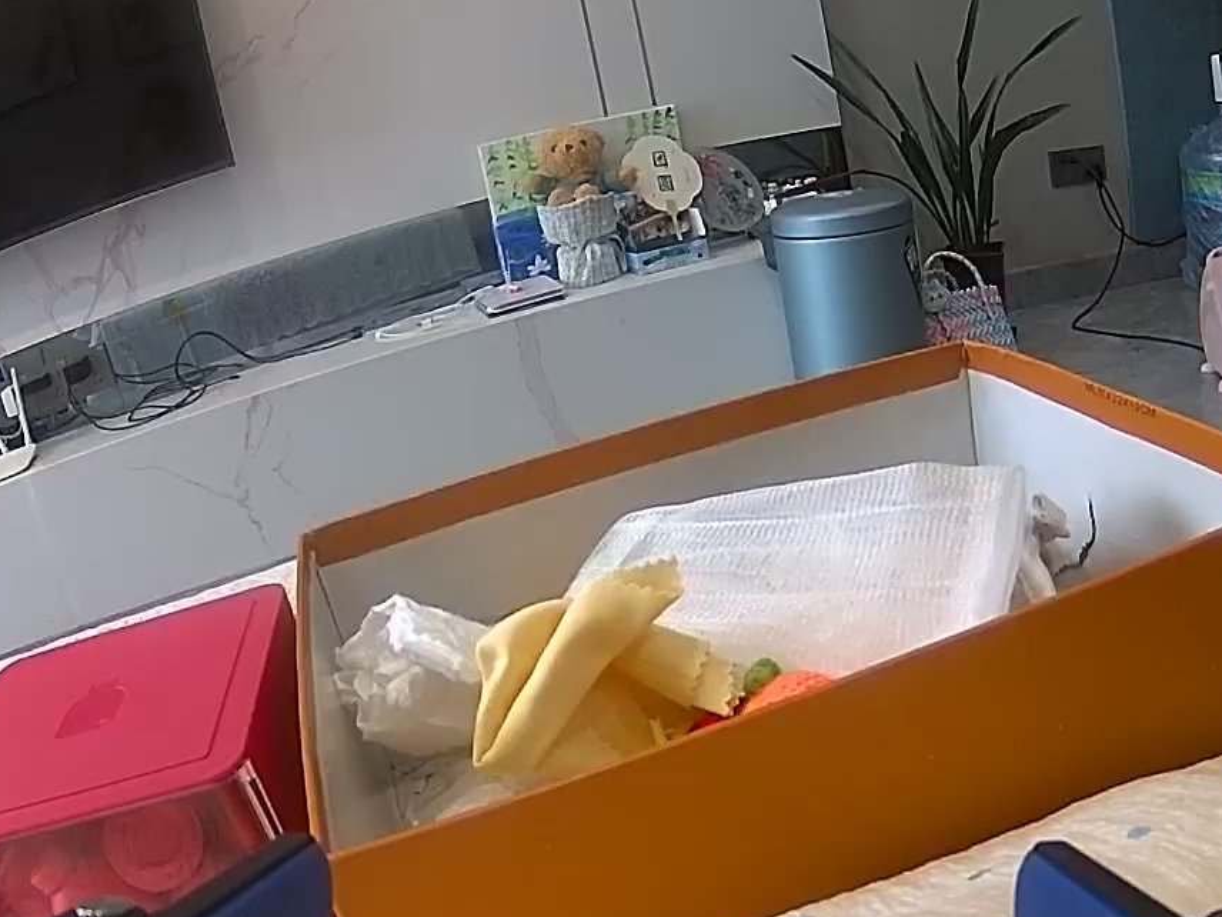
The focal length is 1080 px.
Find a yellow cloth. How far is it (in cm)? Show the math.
Position in the image: (578, 677)
Endpoints: (476, 724), (691, 636)
Apparent size = sqrt((691 - 476)**2 + (724 - 636)**2) = 232 px
Real size ~ 6.3 cm
Depth = focal length * real size / apparent size = 1080 * 6.3 / 232 = 29.3 cm
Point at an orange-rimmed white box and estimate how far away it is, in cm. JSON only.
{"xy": [1189, 639], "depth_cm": 25.8}
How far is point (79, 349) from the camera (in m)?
1.733
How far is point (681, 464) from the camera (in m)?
0.418
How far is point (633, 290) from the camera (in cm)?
178.1
